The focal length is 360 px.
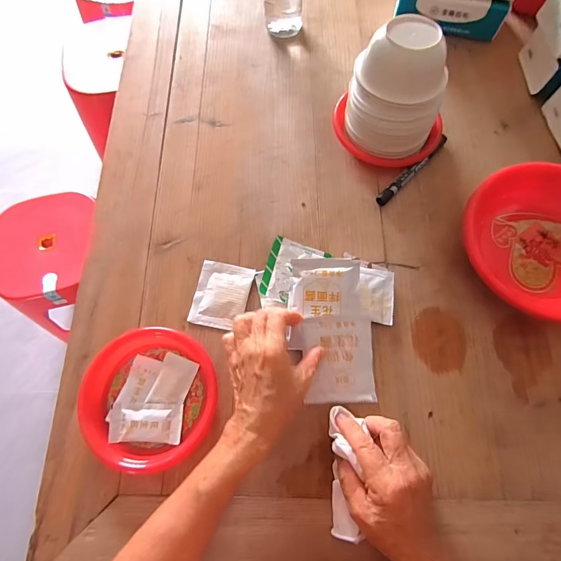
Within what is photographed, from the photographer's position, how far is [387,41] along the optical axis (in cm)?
38.7

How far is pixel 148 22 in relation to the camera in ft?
1.94

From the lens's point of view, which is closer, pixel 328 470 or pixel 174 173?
pixel 328 470

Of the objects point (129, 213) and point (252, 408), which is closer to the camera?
point (252, 408)

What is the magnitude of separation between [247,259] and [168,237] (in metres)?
0.11

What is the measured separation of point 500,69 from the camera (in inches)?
21.49

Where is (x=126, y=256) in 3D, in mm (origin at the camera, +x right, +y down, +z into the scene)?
(-195, -30, 453)

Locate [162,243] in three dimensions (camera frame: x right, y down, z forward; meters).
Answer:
(-0.152, -0.047, 0.458)

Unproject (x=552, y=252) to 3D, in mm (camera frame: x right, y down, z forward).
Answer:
(326, -33, 428)

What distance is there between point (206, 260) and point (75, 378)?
0.20 meters

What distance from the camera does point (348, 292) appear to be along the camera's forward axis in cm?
40.2

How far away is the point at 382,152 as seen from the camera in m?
0.46

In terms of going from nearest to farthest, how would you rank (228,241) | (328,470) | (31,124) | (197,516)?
(197,516) < (328,470) < (228,241) < (31,124)

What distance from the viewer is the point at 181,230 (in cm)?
46.3

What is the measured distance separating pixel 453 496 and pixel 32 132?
218.0 centimetres

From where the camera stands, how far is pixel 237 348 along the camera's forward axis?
354mm

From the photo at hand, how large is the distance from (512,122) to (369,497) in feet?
1.72

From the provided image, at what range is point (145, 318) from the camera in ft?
1.40

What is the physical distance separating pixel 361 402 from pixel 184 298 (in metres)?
0.24

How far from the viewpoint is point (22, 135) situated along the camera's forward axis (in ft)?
5.67

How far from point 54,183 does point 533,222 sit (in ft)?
6.05

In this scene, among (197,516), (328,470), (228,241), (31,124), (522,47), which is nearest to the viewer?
(197,516)

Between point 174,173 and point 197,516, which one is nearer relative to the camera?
point 197,516
